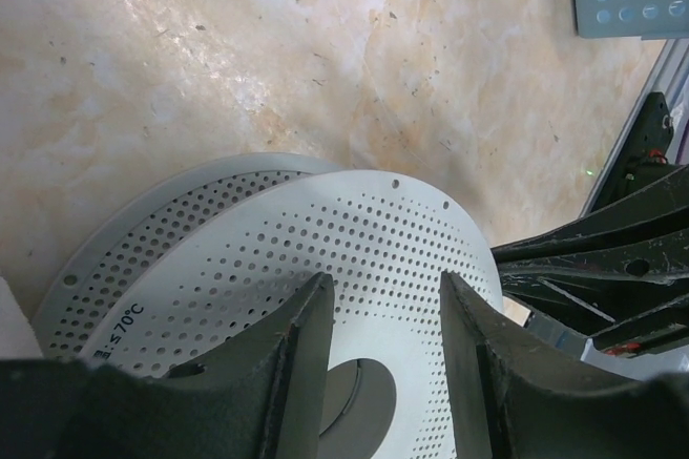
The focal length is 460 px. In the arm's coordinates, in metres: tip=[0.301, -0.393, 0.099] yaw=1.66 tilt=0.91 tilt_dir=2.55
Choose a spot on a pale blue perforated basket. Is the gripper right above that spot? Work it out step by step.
Pale blue perforated basket: at (642, 3)
Spot straight below the gripper: (354, 267)
Error right in the image ≈ 0.240 m
Error up in the image ≈ 0.129 m
Image right, in the arm's axes = (cos(yaw), sin(yaw)) = (cos(1.66), sin(1.66)) = (-0.089, 0.996)
Image up, in the arm's axes = (-sin(yaw), cos(yaw)) = (-0.996, -0.089)
Move = error right × image right + error up × image up = 0.240 × (-0.089, 0.996) + 0.129 × (-0.996, -0.089) = (-0.150, 0.228) m
Goal = tip + move = (0.301, -0.393) + (-0.150, 0.228) = (0.151, -0.165) m
Length of the move = √((-0.150)² + 0.228²) = 0.273 m
Lined up (within 0.02 m)? 0.273 ≥ 0.02, so no
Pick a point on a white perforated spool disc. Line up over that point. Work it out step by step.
White perforated spool disc: at (363, 226)
Spot straight below the gripper: (354, 267)
Error right in the image ≈ 0.004 m
Error up in the image ≈ 0.015 m
Image right, in the arm's axes = (cos(yaw), sin(yaw)) = (cos(1.66), sin(1.66)) = (-0.089, 0.996)
Image up, in the arm's axes = (-sin(yaw), cos(yaw)) = (-0.996, -0.089)
Move = error right × image right + error up × image up = 0.004 × (-0.089, 0.996) + 0.015 × (-0.996, -0.089) = (-0.015, 0.003) m
Goal = tip + move = (0.301, -0.393) + (-0.015, 0.003) = (0.286, -0.390) m
Length of the move = √((-0.015)² + 0.003²) = 0.015 m
Lined up before moving (within 0.02 m)? 0.015 < 0.02, so yes
